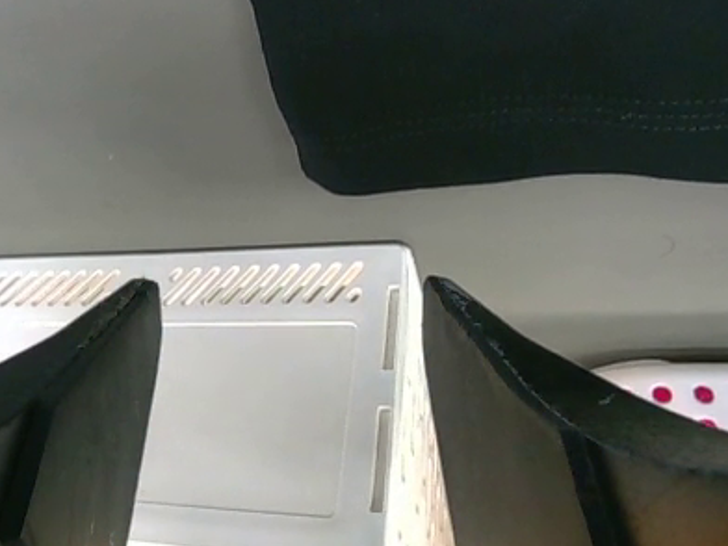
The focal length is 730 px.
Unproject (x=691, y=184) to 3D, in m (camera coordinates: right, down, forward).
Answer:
(0.080, -0.022, 0.185)

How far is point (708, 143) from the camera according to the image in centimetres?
16.0

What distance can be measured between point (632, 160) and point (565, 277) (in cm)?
5.9

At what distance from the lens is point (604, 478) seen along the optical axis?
67mm

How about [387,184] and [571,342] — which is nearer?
[387,184]

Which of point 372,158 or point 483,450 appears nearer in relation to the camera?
point 483,450

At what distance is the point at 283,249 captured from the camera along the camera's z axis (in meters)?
0.22

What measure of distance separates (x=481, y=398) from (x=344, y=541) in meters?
0.08

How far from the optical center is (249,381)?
0.651ft

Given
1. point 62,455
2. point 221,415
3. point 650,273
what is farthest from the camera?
point 650,273

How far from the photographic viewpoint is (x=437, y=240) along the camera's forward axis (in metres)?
0.21

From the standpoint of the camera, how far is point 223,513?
7.02 inches

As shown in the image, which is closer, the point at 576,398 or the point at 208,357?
the point at 576,398

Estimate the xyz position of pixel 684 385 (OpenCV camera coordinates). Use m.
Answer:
(0.096, 0.033, 0.234)

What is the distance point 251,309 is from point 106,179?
0.186ft

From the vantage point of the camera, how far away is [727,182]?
0.17m

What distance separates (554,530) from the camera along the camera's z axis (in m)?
0.08

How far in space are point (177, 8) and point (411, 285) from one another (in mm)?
106

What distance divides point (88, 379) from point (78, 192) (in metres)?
0.13

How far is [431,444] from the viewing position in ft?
0.82

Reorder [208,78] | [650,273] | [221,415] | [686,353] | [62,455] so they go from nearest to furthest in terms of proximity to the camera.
[62,455] → [208,78] → [221,415] → [650,273] → [686,353]

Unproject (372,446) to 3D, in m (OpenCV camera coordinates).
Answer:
(0.001, 0.042, 0.182)
